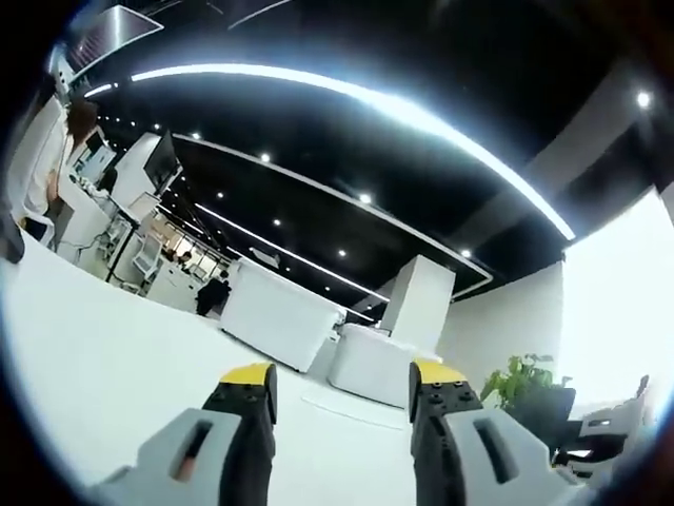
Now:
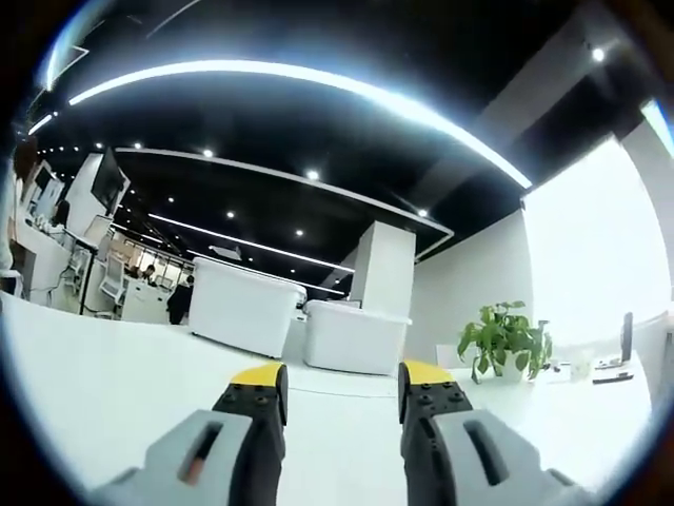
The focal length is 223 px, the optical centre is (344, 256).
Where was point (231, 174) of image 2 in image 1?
[284, 183]
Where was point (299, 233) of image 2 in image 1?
[341, 253]
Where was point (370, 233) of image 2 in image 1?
[411, 265]
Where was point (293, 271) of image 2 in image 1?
[327, 289]
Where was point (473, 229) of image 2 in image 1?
[512, 276]
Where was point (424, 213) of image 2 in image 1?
[467, 253]
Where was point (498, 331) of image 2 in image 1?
[523, 382]
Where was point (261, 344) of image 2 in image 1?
[289, 355]
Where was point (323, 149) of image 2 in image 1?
[379, 174]
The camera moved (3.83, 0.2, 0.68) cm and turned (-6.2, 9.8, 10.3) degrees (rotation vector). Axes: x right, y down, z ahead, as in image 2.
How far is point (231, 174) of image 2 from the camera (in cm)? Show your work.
Match in image 1: (284, 183)
Lens distortion: too large to triangulate
Depth ≈ 295.6 cm
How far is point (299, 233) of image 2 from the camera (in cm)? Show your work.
Match in image 1: (341, 253)
Lens distortion: small
Without the rotation = (341, 253) rotated by (6.2, -9.8, -10.3) degrees = (300, 233)
Parallax in x = 300 − 299 = 1 px, too small to triangulate
Depth ≈ 416.6 cm
